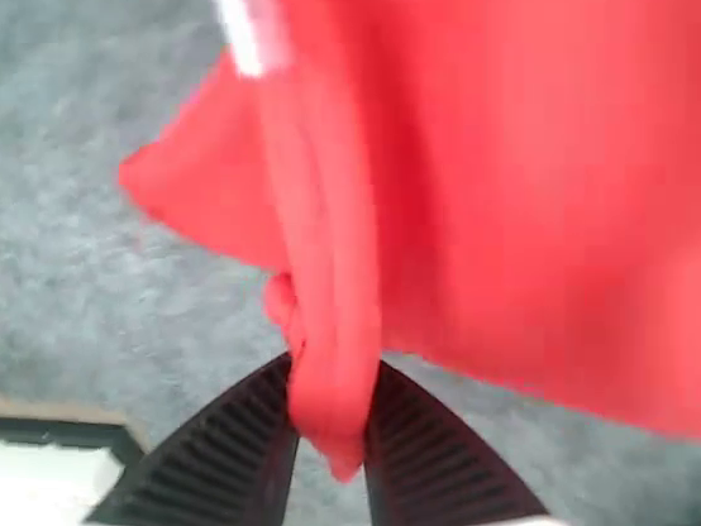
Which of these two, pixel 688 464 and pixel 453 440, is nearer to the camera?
pixel 453 440

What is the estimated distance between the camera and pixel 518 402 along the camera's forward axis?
17.3 centimetres

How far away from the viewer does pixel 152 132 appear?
14.0 centimetres

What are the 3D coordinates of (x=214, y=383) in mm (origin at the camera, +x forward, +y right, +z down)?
(172, -40, 36)

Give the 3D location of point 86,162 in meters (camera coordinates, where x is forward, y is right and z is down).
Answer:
(0.144, -0.065, -0.025)

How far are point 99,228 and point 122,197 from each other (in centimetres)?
1.1

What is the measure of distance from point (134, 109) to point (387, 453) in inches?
3.87

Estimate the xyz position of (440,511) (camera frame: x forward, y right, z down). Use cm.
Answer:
(8.5, 1.3, 3.7)

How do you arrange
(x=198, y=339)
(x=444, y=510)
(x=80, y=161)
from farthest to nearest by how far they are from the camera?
1. (x=198, y=339)
2. (x=80, y=161)
3. (x=444, y=510)

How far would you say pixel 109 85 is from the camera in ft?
0.45

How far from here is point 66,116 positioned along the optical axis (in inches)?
5.50

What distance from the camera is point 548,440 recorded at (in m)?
0.18

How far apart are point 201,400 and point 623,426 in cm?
13.1

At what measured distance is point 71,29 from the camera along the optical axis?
13.1 cm

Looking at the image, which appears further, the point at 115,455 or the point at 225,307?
the point at 115,455

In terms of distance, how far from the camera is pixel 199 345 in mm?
167

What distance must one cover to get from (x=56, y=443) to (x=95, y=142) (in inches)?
3.82

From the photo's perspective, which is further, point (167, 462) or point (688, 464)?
point (688, 464)

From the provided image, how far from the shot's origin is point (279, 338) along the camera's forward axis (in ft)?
0.54

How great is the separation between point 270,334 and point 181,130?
0.06 metres

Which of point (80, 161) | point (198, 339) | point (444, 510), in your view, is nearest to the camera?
point (444, 510)

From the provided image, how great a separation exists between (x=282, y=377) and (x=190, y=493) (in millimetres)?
35

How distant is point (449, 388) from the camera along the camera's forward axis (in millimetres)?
171
